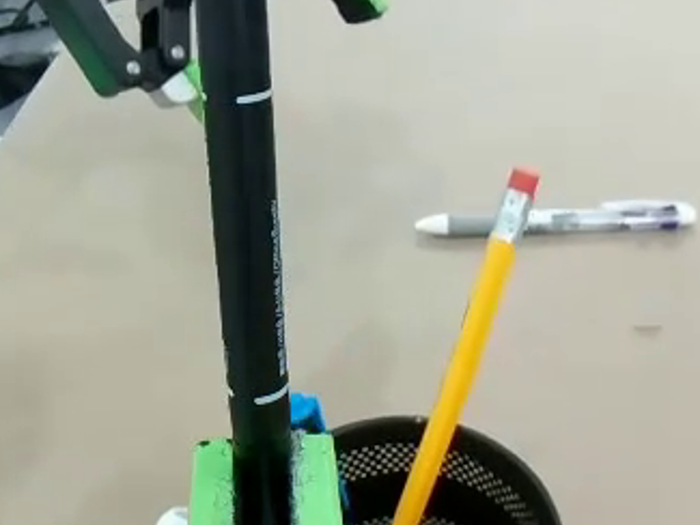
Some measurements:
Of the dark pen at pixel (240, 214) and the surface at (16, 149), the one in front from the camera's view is the dark pen at pixel (240, 214).
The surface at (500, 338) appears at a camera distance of 339 millimeters.
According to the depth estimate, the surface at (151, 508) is 295 millimeters from the camera.
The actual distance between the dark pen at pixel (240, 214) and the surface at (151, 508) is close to 224 millimeters.
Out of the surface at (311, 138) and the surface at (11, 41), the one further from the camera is the surface at (11, 41).
